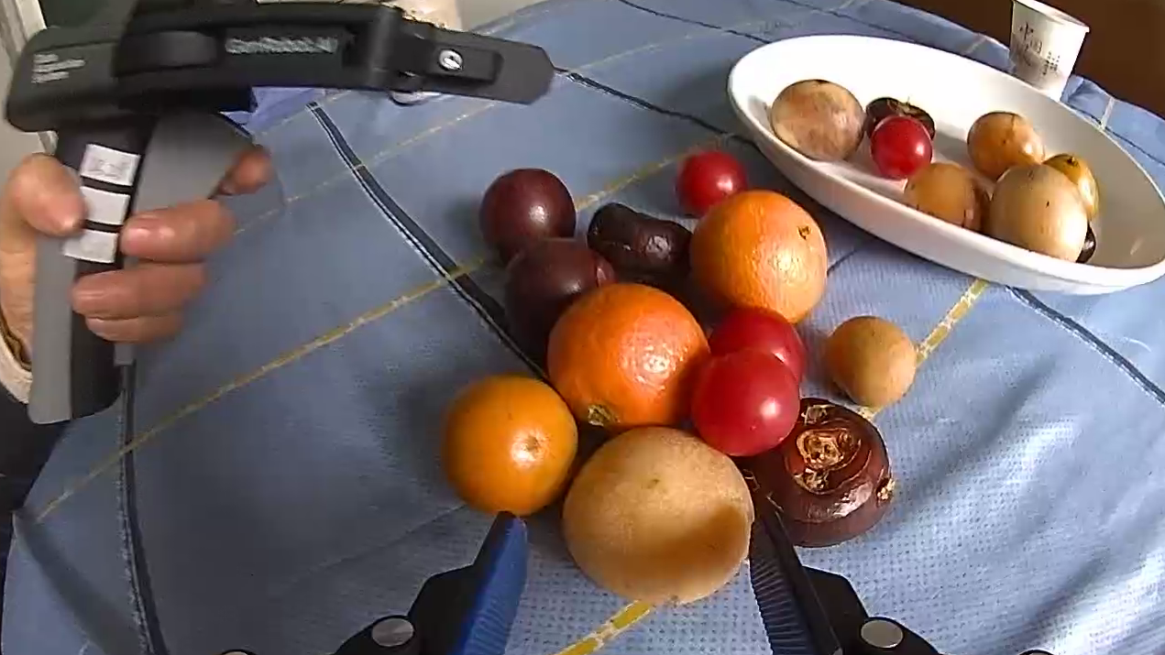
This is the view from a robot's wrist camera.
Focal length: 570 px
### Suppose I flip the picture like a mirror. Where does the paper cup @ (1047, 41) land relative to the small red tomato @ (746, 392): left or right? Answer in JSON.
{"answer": "left"}

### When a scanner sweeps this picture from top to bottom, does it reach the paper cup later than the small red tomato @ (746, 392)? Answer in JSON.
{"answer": "no"}

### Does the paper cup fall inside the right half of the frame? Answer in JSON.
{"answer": "yes"}

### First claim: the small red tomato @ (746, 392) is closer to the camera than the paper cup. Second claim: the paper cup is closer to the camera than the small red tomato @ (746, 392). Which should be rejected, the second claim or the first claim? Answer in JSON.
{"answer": "the second claim"}

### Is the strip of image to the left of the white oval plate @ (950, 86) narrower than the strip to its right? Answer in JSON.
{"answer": "no"}

